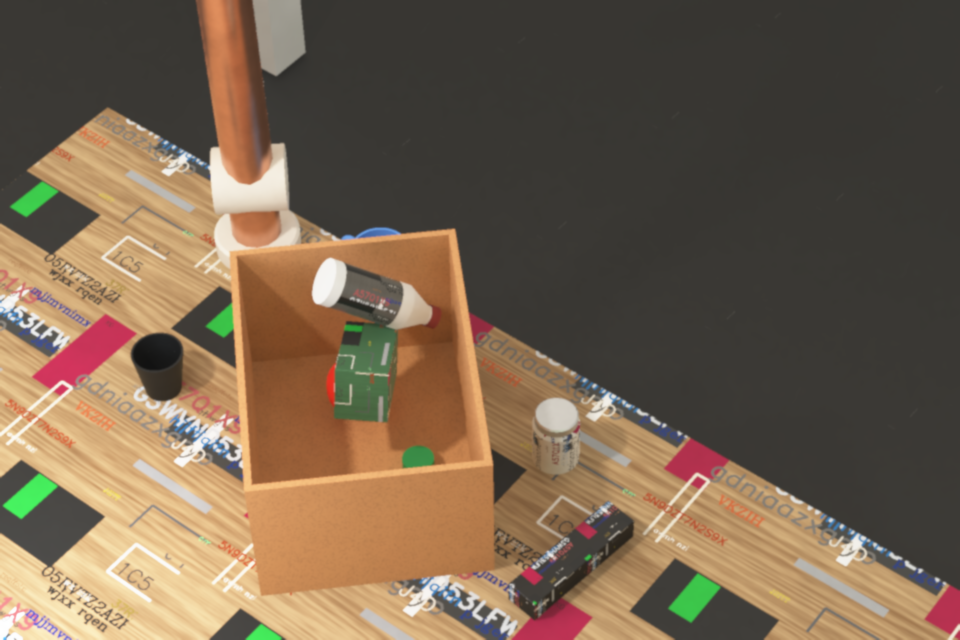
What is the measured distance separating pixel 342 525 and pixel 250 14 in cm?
66.9

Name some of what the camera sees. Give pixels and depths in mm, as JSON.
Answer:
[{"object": "jar", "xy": [555, 436], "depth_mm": 2777}, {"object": "bottle", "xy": [372, 296], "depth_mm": 2747}]

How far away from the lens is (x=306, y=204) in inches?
166.83

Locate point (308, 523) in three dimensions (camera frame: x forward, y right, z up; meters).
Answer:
(2.616, -0.210, -0.249)

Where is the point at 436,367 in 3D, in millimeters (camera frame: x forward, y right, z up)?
(2964, -60, -66)

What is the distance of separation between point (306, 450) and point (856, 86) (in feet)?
6.526

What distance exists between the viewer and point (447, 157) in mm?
4321

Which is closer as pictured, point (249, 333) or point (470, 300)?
point (249, 333)

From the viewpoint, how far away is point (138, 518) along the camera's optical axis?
2.802 metres

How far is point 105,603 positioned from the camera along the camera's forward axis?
271.4 cm

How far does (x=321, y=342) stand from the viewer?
2.961 m

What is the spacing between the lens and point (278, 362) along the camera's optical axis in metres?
2.973

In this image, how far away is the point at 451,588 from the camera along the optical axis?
2722 millimetres

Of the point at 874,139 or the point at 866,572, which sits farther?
the point at 874,139

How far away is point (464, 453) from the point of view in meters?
2.862

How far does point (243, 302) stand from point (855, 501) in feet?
4.398

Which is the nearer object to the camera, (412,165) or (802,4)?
(412,165)

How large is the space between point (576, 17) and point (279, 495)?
225.7 centimetres
